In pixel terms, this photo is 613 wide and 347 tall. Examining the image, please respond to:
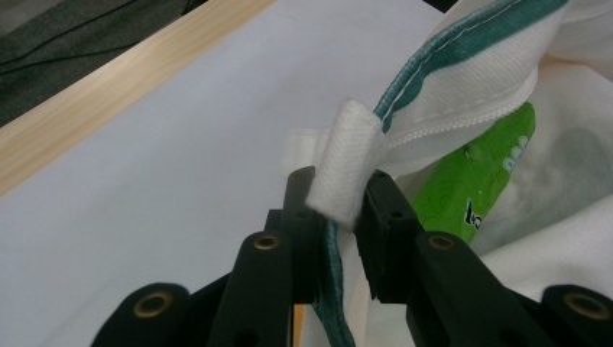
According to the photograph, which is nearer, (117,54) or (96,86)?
(96,86)

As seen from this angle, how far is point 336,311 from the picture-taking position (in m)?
0.084

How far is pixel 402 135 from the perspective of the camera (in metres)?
0.124

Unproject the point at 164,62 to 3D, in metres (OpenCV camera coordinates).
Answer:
(-0.154, -0.119, 0.336)

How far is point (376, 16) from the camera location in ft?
1.242

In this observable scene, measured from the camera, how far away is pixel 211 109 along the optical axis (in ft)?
0.993

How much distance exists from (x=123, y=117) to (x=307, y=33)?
0.695 feet

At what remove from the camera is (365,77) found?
0.338 meters

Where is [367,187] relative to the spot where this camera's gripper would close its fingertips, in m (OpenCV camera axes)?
(0.009, -0.003, -0.019)

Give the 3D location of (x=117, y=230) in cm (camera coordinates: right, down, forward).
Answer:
(-15.0, 4.5, 24.7)

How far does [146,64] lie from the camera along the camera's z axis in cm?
33.4

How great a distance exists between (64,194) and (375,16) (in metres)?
0.370

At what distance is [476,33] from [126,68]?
1.122ft

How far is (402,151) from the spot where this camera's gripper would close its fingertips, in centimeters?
3.9

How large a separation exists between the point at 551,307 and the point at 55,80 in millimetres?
1386

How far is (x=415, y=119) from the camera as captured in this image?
0.121m

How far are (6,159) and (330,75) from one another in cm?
30.8

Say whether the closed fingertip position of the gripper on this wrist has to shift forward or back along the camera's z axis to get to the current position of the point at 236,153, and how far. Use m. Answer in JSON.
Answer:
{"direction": "forward", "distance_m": 0.172}

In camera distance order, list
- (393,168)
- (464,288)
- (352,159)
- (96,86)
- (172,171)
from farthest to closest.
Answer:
(96,86), (172,171), (393,168), (352,159), (464,288)

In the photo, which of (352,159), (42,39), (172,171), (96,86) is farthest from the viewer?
(42,39)

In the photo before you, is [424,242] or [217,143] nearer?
[424,242]

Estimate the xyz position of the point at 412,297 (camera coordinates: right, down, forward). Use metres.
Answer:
(0.026, 0.030, 0.076)

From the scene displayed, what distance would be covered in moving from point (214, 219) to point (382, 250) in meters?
0.205

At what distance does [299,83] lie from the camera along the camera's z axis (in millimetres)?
326

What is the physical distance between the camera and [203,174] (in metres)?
0.274

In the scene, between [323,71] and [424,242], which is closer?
[424,242]

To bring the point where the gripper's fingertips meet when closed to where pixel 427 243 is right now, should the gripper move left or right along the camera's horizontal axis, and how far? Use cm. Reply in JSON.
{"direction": "right", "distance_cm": 1.8}
